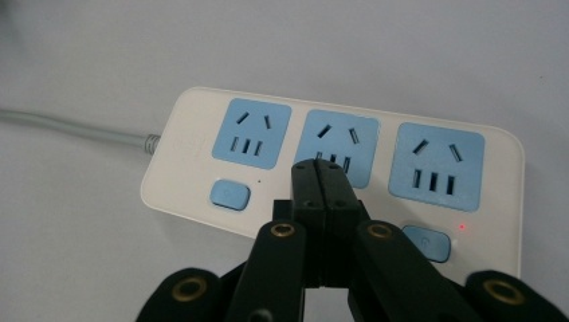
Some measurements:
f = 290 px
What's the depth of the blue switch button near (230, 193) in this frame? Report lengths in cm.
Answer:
about 13.4 centimeters
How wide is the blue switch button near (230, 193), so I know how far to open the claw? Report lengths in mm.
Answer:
about 12 millimeters
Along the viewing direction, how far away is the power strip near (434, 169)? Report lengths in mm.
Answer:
about 119 millimeters
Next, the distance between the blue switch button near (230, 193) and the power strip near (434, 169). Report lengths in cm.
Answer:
about 8.8 centimeters
